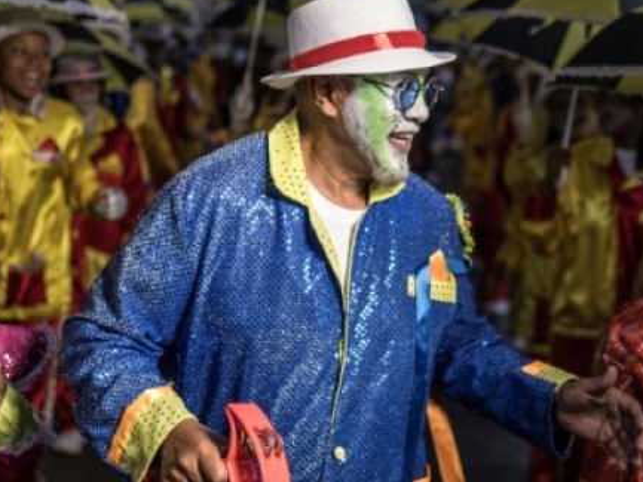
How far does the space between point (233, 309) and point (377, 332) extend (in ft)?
0.97

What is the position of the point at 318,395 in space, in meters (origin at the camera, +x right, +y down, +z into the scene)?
(-0.01, 0.30, 2.85)

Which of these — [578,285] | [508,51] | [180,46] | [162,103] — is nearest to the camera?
[578,285]

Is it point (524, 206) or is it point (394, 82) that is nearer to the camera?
point (394, 82)

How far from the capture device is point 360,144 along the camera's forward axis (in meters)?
2.92

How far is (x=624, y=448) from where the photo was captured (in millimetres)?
3071

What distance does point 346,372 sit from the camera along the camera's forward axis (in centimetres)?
287

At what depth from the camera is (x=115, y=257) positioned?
2.95 meters

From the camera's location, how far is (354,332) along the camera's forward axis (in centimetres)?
289

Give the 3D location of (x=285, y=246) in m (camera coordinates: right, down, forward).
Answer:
(-0.07, 0.01, 2.88)

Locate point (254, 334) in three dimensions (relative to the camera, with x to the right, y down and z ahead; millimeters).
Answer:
(-130, 182, 2847)

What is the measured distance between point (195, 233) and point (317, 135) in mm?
337

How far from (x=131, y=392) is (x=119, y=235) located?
18.9 feet

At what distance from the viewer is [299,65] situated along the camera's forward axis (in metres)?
2.95

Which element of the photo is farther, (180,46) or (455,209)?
(180,46)

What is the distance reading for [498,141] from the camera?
38.1ft

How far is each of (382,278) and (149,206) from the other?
495 millimetres

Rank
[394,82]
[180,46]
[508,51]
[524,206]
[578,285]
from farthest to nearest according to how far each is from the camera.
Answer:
1. [180,46]
2. [524,206]
3. [508,51]
4. [578,285]
5. [394,82]

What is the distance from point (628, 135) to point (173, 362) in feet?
12.0

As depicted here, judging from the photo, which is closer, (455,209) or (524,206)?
(455,209)

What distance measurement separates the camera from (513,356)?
3.18 metres

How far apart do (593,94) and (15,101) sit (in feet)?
8.25

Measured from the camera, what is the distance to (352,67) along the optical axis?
2859 millimetres
